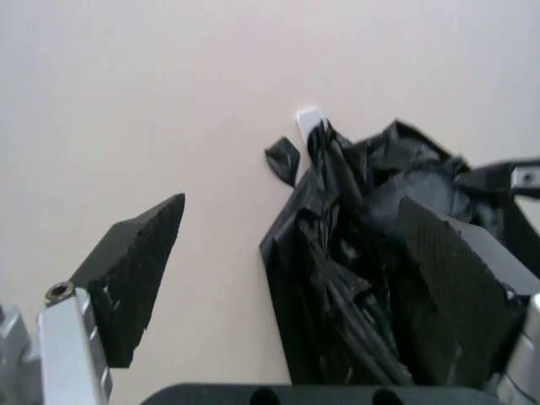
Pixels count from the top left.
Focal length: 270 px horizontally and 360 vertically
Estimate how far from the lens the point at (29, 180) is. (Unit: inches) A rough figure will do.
12
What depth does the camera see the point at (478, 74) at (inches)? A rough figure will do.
27
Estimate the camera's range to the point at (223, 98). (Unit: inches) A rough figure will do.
17
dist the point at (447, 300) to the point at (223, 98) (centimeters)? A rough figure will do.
39
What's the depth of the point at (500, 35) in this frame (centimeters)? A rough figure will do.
74
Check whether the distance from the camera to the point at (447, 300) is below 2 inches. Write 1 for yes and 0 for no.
0
